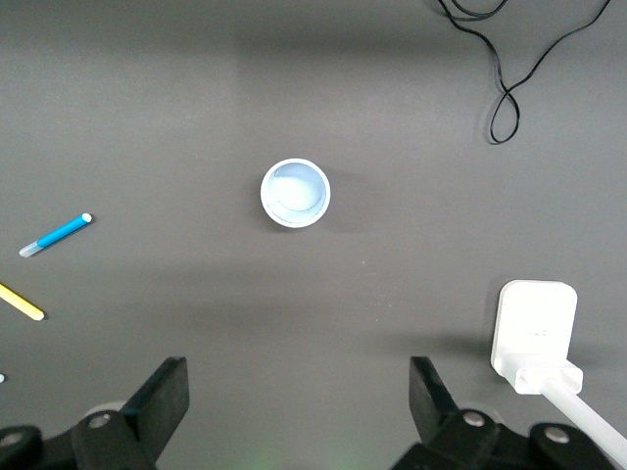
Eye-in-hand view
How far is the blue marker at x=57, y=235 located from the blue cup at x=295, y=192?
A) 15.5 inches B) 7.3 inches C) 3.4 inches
A
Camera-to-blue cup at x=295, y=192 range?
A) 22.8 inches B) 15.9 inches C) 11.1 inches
A
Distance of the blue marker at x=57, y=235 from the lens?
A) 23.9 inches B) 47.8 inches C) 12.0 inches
A
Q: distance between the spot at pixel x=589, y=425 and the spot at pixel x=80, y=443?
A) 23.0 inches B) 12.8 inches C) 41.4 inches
A
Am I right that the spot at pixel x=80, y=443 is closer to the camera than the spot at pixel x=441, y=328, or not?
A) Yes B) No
A
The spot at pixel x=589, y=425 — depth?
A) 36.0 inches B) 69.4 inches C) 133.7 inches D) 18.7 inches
D
